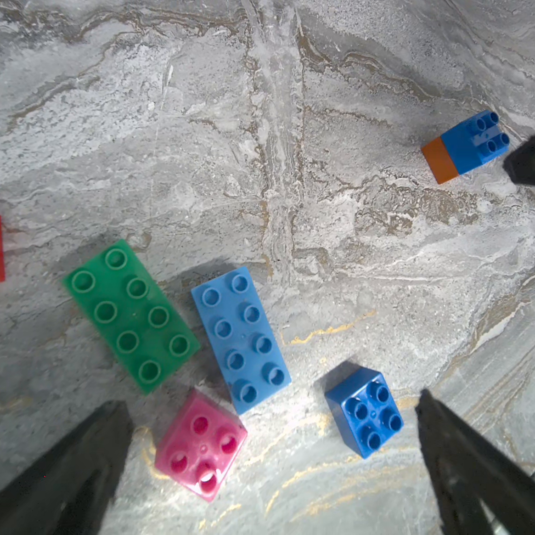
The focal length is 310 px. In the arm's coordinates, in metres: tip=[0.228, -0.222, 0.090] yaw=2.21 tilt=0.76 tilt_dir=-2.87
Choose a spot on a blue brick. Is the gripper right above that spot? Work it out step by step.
Blue brick: pixel (227, 300)
Spot straight below the gripper: (234, 382)
Offset right in the image ≈ -0.004 m
Offset up in the image ≈ 0.038 m
Image right, in the arm's axes = (cos(yaw), sin(yaw)) = (cos(2.21), sin(2.21)) = (-0.597, 0.803)
Image up, in the arm's axes = (-sin(yaw), cos(yaw)) = (-0.803, -0.597)
Move = offset right × image right + offset up × image up = -0.004 × (-0.597, 0.803) + 0.038 × (-0.803, -0.597) = (-0.028, -0.026) m
Goal = tip + move = (0.228, -0.222) + (-0.028, -0.026) = (0.200, -0.248) m
Distance to move = √((-0.028)² + (-0.026)²) = 0.038 m
Lined up (within 0.02 m)? 0.038 ≥ 0.02, so no
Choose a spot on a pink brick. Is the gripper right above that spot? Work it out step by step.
Pink brick: pixel (196, 451)
Spot straight below the gripper: (234, 382)
Offset right in the image ≈ -0.017 m
Offset up in the image ≈ -0.027 m
Image right, in the arm's axes = (cos(yaw), sin(yaw)) = (cos(2.21), sin(2.21)) = (-0.597, 0.803)
Image up, in the arm's axes = (-sin(yaw), cos(yaw)) = (-0.803, -0.597)
Move = offset right × image right + offset up × image up = -0.017 × (-0.597, 0.803) + (-0.027) × (-0.803, -0.597) = (0.032, 0.002) m
Goal = tip + move = (0.228, -0.222) + (0.032, 0.002) = (0.260, -0.220) m
Distance to move = √(0.032² + 0.002²) = 0.032 m
Lined up (within 0.02 m)? 0.032 ≥ 0.02, so no
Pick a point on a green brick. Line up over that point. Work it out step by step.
Green brick: pixel (114, 289)
Spot straight below the gripper: (234, 382)
Offset right in the image ≈ -0.058 m
Offset up in the image ≈ 0.042 m
Image right, in the arm's axes = (cos(yaw), sin(yaw)) = (cos(2.21), sin(2.21)) = (-0.597, 0.803)
Image up, in the arm's axes = (-sin(yaw), cos(yaw)) = (-0.803, -0.597)
Move = offset right × image right + offset up × image up = -0.058 × (-0.597, 0.803) + 0.042 × (-0.803, -0.597) = (0.001, -0.072) m
Goal = tip + move = (0.228, -0.222) + (0.001, -0.072) = (0.229, -0.294) m
Distance to move = √(0.001² + (-0.072)²) = 0.072 m
Lined up to begin with (within 0.02 m)? 0.072 ≥ 0.02, so no
